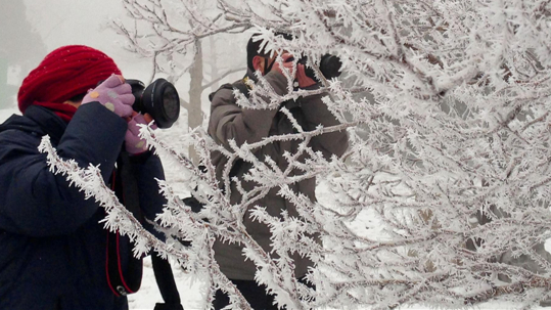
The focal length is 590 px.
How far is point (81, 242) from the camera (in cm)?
140.5
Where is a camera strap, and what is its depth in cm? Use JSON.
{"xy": [122, 242], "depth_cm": 143.9}
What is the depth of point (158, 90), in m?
1.475
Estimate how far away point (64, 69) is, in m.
1.480
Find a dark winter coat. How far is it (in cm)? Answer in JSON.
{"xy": [254, 133], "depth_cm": 192.7}
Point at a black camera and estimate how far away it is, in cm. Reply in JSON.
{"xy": [156, 100], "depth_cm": 147.0}
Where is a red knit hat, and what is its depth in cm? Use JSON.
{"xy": [64, 76], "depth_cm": 148.6}
